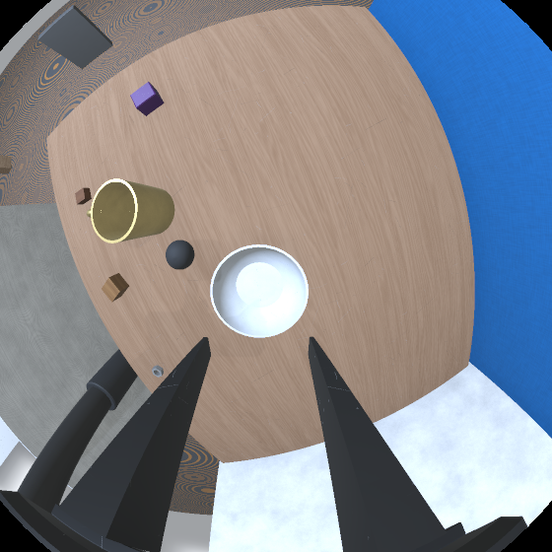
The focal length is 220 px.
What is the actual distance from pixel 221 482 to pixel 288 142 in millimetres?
726

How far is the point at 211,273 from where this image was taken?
30.3 centimetres

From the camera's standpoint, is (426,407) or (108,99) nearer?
(108,99)

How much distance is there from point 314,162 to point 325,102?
0.102m

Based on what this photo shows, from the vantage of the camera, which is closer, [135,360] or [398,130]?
[398,130]

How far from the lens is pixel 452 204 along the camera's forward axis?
0.291 meters

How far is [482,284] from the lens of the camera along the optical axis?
33.0 cm

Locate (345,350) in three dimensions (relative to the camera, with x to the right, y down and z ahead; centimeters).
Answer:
(11.8, 12.6, 34.8)

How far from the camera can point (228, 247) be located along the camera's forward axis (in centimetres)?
29.5

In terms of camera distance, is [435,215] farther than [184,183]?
Yes

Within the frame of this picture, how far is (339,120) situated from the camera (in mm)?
255

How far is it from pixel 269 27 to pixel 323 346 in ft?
1.827

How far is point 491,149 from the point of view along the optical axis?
7.52 inches

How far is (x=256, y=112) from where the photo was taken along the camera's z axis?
248 millimetres

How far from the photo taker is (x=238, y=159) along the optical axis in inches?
10.44

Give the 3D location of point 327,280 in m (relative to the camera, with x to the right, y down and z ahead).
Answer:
(0.075, 0.006, 0.314)

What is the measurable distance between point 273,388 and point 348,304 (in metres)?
0.200
